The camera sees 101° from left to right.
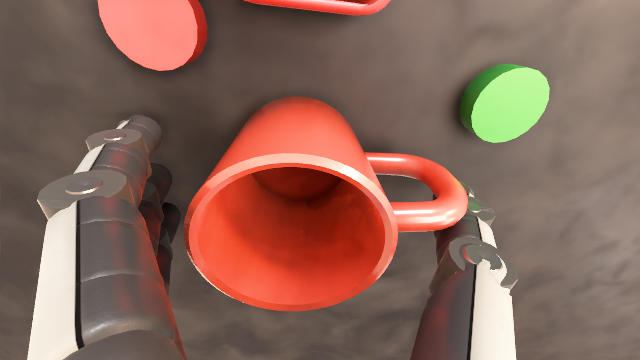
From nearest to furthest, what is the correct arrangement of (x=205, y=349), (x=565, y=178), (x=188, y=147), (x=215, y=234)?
(x=215, y=234) → (x=188, y=147) → (x=565, y=178) → (x=205, y=349)

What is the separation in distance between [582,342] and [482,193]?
0.251 m

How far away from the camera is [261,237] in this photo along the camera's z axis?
0.406ft

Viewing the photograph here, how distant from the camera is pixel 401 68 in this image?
0.417ft

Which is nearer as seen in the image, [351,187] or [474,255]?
[474,255]

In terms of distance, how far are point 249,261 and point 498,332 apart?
0.086 meters

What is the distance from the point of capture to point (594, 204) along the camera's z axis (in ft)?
0.579

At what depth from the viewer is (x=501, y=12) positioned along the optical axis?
117 mm

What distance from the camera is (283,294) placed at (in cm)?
10.5

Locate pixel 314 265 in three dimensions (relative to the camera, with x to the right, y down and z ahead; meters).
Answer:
(-0.002, 0.037, 0.116)

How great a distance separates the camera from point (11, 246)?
0.174 m

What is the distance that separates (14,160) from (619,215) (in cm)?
37.5

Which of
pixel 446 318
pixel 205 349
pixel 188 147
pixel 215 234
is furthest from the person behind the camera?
pixel 205 349

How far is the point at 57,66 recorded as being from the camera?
0.120 metres

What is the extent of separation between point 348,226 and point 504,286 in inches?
2.39

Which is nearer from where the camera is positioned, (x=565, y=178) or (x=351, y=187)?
(x=351, y=187)

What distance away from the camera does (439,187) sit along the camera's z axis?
109 mm

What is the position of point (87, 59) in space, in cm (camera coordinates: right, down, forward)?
(-10.5, -5.4, 12.0)

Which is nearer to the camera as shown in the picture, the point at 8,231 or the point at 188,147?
the point at 188,147

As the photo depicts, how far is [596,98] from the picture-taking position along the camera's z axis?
0.456 feet

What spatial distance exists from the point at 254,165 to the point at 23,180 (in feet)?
0.559

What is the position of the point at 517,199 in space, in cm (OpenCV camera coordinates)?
(12.8, 1.3, 17.1)

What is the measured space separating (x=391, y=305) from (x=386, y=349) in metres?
0.072
